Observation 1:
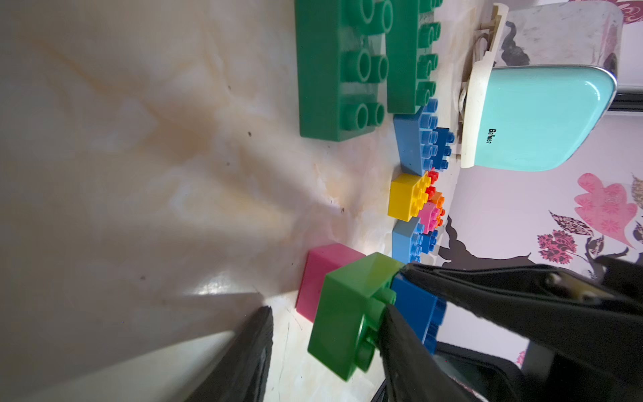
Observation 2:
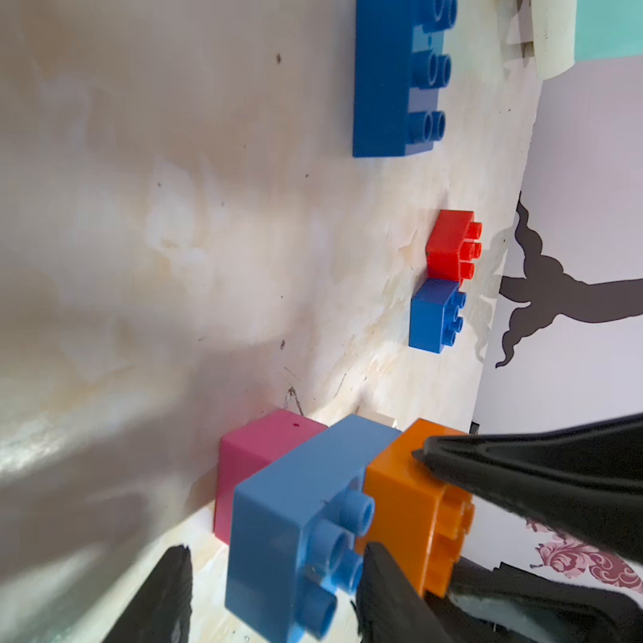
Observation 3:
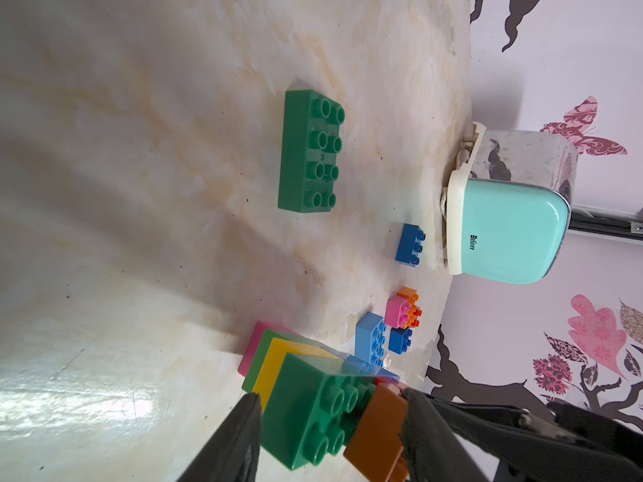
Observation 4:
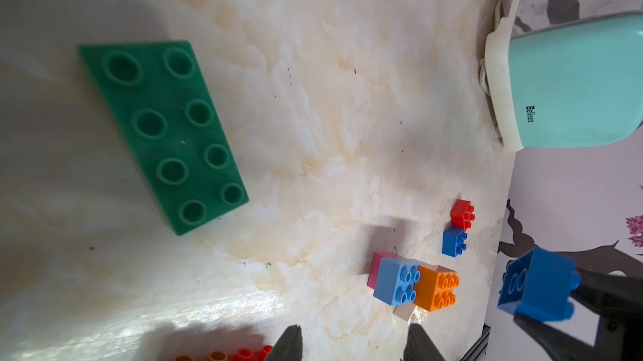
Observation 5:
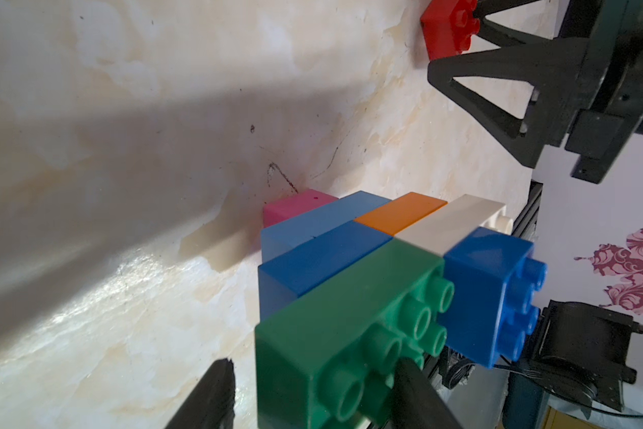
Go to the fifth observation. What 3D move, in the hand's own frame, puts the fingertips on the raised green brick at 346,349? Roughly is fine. 1 cm right, 2 cm up, 1 cm back.
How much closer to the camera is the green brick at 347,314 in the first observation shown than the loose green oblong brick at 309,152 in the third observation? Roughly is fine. 8 cm.
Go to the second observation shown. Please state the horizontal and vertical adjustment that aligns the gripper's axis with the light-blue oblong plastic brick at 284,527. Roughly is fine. 0 cm right, 2 cm up.
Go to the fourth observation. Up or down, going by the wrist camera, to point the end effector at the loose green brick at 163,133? Up.
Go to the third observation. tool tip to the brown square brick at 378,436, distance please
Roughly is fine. About 3 cm.
